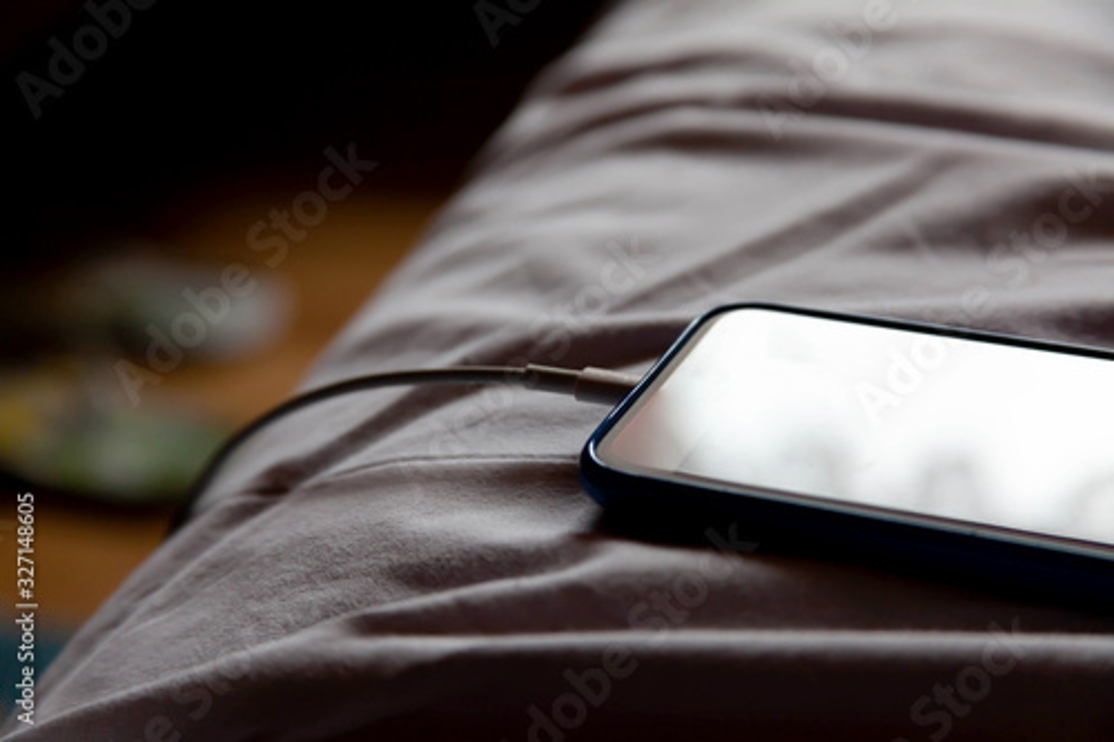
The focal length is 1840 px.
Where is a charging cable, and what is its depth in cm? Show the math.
Pixel: (411, 377)
Edges: (188, 493), (638, 377)
Span in pixels = sqrt((638 - 188)^2 + (493 - 377)^2) = 465 px
Actual span: about 14.0 cm
Distance = focal length * actual span / span in pixels = 1840 * 14.0 / 465 = 55.4 cm
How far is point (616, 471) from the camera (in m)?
0.513
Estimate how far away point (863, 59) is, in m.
0.714
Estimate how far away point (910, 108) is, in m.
0.671
